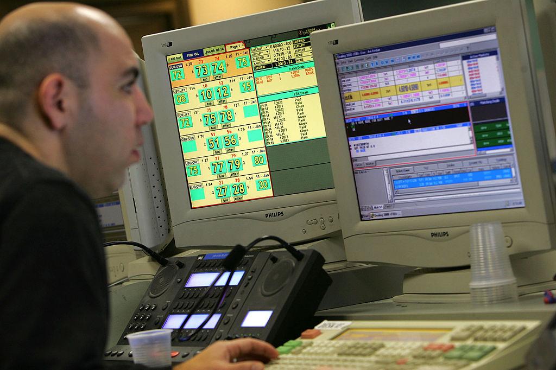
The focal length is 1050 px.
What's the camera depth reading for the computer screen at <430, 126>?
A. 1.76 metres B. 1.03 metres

A

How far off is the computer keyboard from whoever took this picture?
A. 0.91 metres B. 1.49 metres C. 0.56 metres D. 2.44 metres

B

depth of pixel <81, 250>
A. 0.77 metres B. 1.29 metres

B

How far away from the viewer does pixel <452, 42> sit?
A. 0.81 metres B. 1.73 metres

B

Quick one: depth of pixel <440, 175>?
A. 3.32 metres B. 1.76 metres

B

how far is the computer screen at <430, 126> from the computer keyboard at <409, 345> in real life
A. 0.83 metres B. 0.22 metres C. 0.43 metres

C

